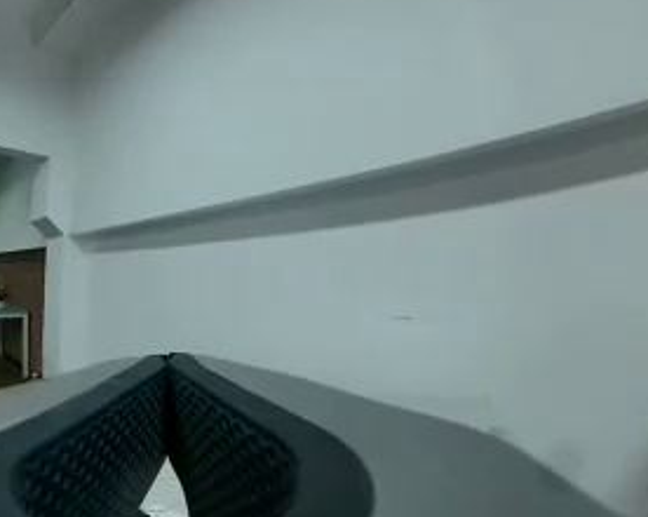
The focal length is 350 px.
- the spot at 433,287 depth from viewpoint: 128.7 centimetres
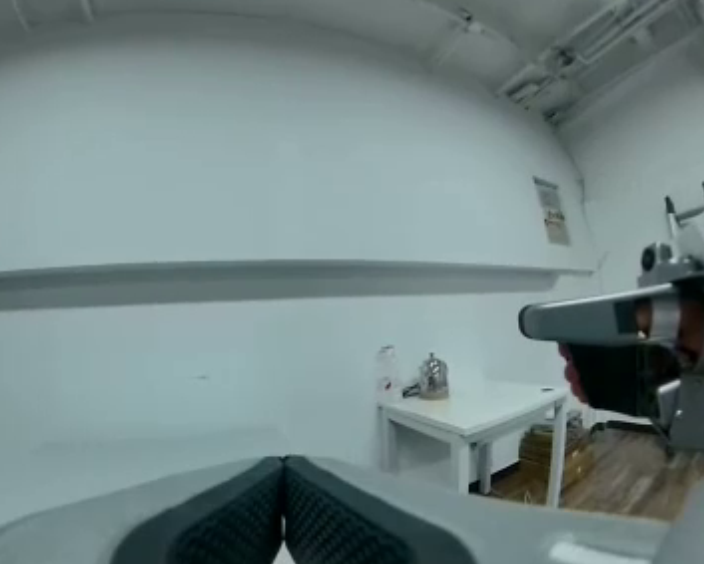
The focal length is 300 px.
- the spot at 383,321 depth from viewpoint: 160.9 centimetres
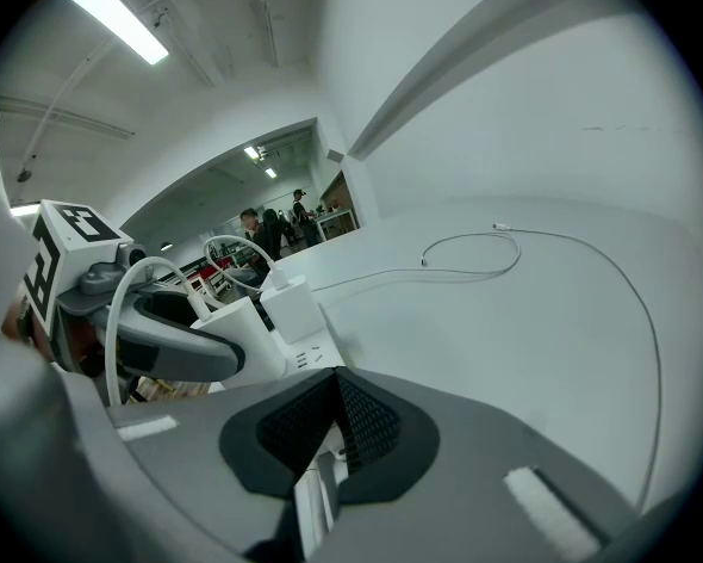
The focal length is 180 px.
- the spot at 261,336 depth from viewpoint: 11.7 centimetres
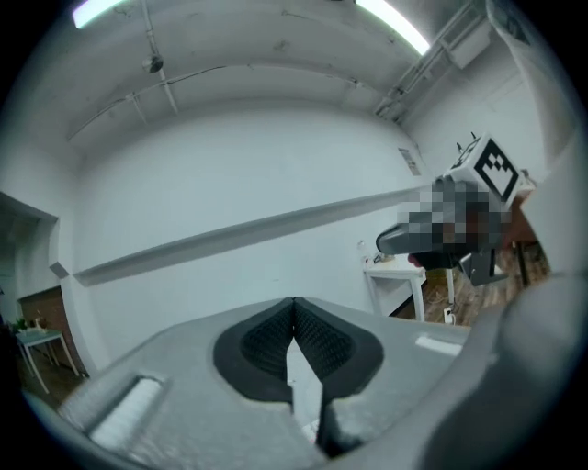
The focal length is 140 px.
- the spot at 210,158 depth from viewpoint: 104.6 centimetres
